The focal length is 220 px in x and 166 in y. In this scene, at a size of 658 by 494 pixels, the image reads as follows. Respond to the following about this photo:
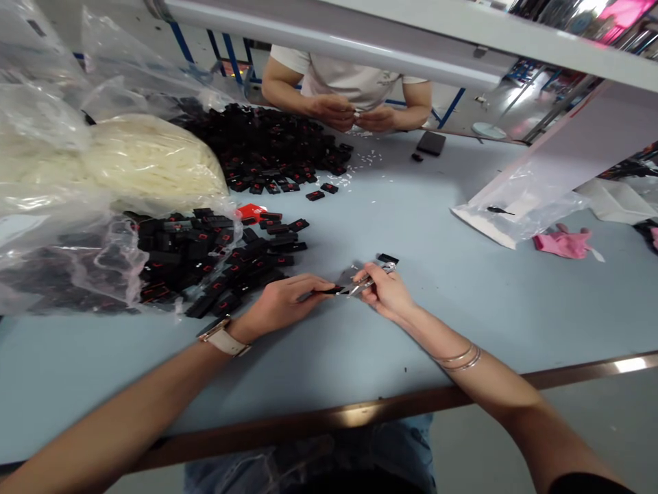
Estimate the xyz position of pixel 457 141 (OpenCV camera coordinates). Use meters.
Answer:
(0.463, -0.503, 0.704)

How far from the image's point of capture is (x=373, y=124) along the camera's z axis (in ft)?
1.852

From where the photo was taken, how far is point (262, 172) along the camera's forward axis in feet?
1.603

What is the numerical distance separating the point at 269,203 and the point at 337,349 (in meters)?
0.374

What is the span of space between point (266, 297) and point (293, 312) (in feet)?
0.140

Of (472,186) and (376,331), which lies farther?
(472,186)

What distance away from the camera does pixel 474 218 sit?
472 mm

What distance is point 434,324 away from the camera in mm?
279

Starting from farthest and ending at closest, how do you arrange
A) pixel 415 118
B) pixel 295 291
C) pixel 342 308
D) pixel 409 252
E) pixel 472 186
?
pixel 415 118 → pixel 472 186 → pixel 409 252 → pixel 342 308 → pixel 295 291

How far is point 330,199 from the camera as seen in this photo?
48.8cm

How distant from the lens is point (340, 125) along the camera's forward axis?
597mm

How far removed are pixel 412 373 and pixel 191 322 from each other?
31.3 cm

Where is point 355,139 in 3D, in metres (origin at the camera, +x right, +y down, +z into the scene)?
(0.081, -0.422, 0.639)

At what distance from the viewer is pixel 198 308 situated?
33.6 centimetres

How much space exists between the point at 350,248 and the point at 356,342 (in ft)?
0.674

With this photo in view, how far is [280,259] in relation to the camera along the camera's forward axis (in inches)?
15.06

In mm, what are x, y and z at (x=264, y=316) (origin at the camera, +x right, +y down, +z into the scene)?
(-73, 108, 277)

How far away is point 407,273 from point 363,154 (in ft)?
1.511

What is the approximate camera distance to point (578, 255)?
43.3 cm

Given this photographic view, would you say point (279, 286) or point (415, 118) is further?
point (415, 118)

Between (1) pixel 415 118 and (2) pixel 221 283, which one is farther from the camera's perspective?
(1) pixel 415 118

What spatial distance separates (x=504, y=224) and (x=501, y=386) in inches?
16.28

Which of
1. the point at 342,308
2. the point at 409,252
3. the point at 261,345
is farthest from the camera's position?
the point at 409,252
